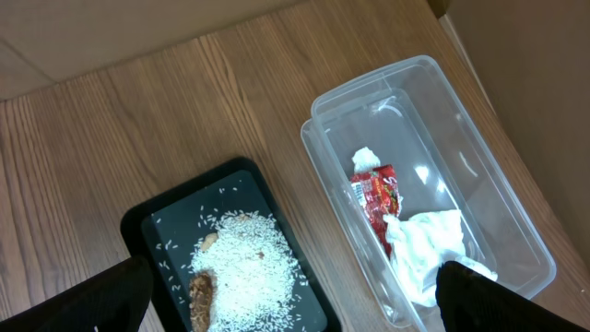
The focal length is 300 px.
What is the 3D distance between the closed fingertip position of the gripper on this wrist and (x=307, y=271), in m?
0.339

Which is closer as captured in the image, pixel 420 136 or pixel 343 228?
pixel 343 228

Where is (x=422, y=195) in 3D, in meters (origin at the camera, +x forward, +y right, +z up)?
(0.461, 0.194, -0.043)

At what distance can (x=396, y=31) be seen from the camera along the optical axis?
52.3cm

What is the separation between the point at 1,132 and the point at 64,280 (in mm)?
221

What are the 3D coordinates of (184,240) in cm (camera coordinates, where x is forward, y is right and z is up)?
(40.2, -15.1, -9.8)

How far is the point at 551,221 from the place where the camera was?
1.585 feet

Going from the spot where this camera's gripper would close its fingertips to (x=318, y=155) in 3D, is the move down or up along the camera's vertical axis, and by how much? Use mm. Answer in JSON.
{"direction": "up", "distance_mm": 51}

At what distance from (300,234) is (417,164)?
21.3 cm

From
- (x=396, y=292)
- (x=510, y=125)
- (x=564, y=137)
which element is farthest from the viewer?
(x=510, y=125)

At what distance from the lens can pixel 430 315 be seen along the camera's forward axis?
39.7cm

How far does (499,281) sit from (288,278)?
307 millimetres

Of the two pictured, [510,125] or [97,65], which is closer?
[97,65]

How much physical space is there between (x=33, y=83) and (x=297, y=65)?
1.225 feet

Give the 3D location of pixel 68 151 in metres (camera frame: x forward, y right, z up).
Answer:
(0.409, -0.315, 0.021)

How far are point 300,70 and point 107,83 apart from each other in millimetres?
290

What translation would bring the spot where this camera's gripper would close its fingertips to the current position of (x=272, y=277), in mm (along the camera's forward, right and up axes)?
(310, -32, -115)

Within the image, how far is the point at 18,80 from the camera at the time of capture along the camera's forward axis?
0.394m

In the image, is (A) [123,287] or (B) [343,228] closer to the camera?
(A) [123,287]

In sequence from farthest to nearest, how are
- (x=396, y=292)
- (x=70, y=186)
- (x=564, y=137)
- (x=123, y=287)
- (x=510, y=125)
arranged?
(x=510, y=125), (x=564, y=137), (x=70, y=186), (x=396, y=292), (x=123, y=287)

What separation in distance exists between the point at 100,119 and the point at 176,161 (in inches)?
4.90

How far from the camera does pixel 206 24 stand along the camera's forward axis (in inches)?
17.95

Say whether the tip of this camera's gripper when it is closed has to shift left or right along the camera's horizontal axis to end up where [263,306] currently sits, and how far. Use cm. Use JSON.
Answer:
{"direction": "left", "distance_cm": 4.4}

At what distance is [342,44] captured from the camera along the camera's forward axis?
502 mm

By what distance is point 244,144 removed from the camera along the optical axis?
442 mm

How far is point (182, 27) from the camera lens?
439 millimetres

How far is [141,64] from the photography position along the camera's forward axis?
1.472 feet
